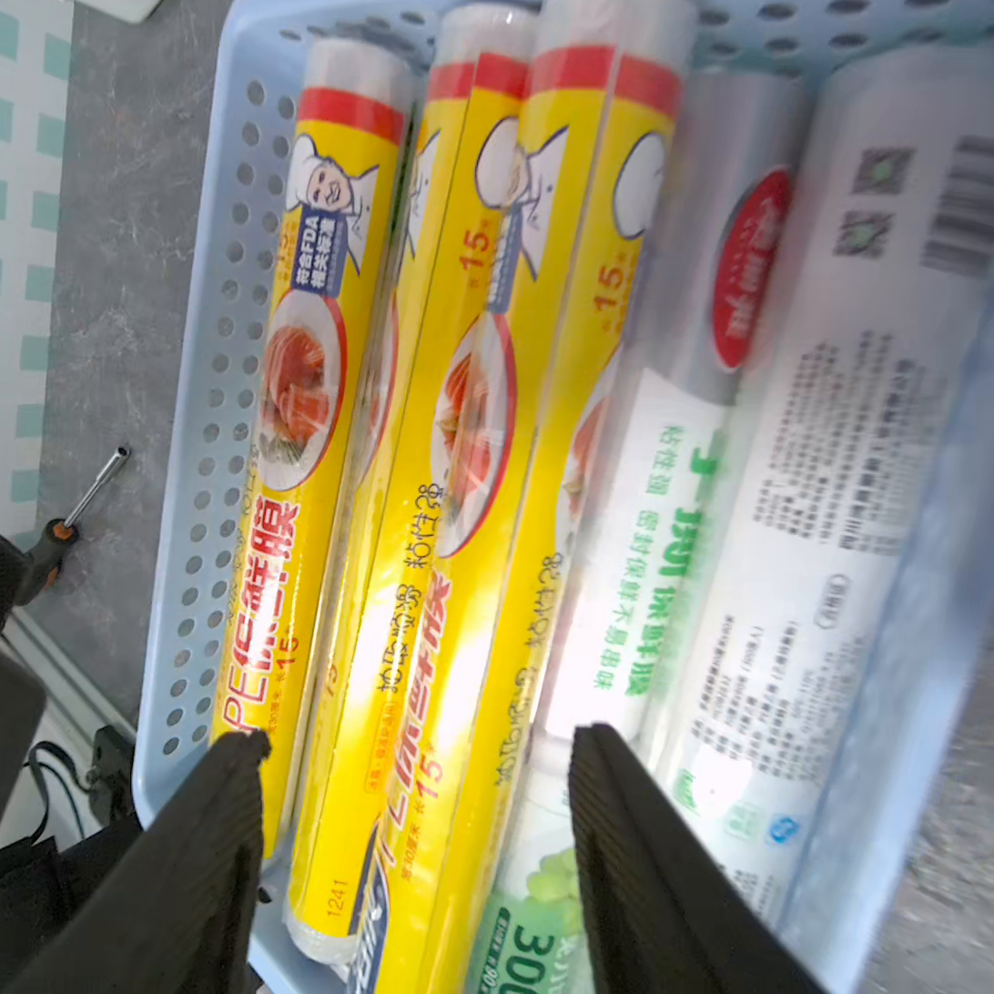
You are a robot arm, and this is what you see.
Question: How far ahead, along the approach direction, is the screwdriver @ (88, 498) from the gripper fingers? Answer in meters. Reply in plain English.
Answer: 0.335 m.

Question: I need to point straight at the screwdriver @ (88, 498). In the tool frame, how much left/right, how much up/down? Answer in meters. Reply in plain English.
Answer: Move 0.250 m to the left and 0.164 m down.

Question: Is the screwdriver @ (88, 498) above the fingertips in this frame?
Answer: Yes.

